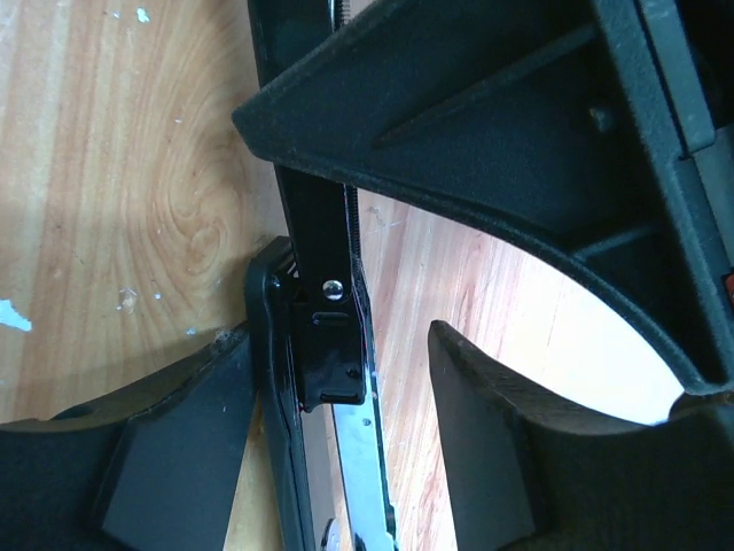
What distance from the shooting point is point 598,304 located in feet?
1.812

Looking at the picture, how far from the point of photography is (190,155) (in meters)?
0.123

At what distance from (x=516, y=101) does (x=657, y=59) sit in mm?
24

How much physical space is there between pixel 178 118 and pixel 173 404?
0.077 meters

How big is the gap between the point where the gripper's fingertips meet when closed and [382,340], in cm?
7.2

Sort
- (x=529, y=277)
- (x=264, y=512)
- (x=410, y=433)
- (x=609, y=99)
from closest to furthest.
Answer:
1. (x=609, y=99)
2. (x=264, y=512)
3. (x=410, y=433)
4. (x=529, y=277)

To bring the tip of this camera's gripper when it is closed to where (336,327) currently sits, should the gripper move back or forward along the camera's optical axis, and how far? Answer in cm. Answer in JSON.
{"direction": "back", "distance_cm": 1.8}

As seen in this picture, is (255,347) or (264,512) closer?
(255,347)

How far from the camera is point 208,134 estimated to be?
126 mm

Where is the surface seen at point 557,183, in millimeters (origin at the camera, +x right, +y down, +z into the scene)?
(40, -18, 91)

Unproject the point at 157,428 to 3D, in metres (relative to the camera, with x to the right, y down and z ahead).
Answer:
(-0.034, 0.025, 0.072)

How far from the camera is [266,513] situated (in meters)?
0.177

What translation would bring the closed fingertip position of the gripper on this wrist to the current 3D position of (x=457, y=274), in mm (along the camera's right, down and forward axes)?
(62, -18, 119)

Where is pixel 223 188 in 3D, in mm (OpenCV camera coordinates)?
(-42, -25, 133)

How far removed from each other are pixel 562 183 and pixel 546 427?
52 mm

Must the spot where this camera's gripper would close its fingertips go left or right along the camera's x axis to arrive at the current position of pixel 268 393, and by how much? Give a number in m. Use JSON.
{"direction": "left", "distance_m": 0.022}

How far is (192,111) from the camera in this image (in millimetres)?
121

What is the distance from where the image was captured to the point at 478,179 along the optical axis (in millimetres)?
96

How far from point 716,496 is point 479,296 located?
273 millimetres

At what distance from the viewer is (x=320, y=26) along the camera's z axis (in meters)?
0.102

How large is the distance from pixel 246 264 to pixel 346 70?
2.87 inches

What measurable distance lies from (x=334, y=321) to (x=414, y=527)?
0.229 metres

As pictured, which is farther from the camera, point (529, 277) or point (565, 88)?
point (529, 277)

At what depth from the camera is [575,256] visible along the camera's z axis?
91 mm

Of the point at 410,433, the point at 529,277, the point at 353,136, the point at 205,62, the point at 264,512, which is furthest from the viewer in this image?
the point at 529,277

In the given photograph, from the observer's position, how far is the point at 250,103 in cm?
10.6

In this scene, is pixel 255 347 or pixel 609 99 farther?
pixel 255 347
